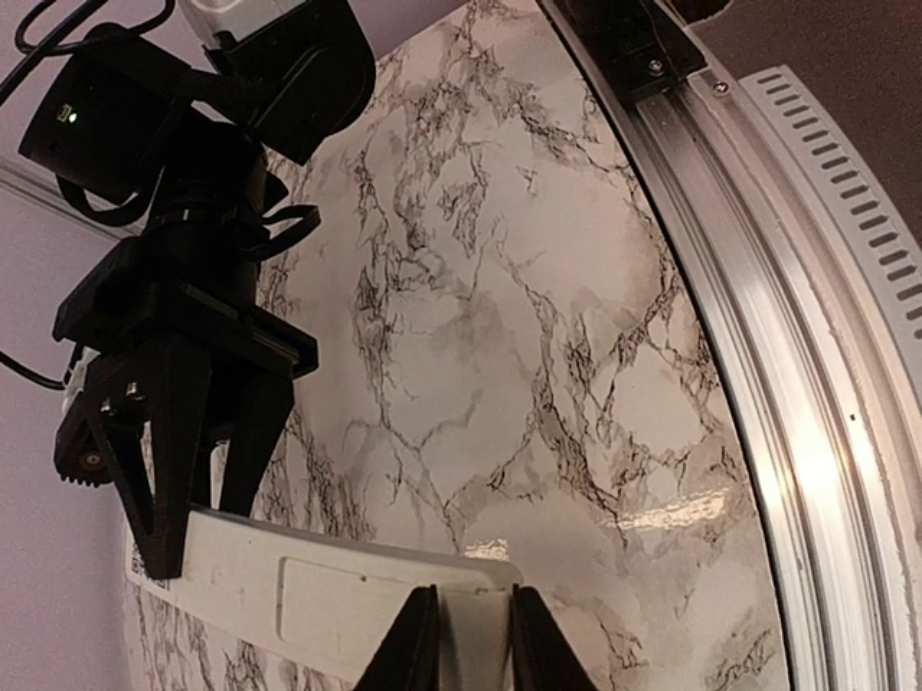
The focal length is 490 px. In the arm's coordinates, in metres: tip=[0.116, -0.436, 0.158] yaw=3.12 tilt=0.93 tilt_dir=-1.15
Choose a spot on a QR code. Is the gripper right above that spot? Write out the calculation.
QR code: pixel (139, 569)
Where the gripper would land: (474, 608)
Offset right in the image ≈ -0.130 m
Offset up in the image ≈ -0.004 m
Image right, in the arm's axes = (cos(yaw), sin(yaw)) = (cos(3.12), sin(3.12)) = (-1.000, 0.022)
Image up, in the arm's axes = (-sin(yaw), cos(yaw)) = (-0.022, -1.000)
Move = offset right × image right + offset up × image up = -0.130 × (-1.000, 0.022) + (-0.004) × (-0.022, -1.000) = (0.130, 0.001) m
Target = tip + move = (0.116, -0.436) + (0.130, 0.001) = (0.246, -0.435) m
Distance to move = √(0.130² + 0.001²) = 0.130 m
Lined up (within 0.02 m)? 0.130 ≥ 0.02, so no
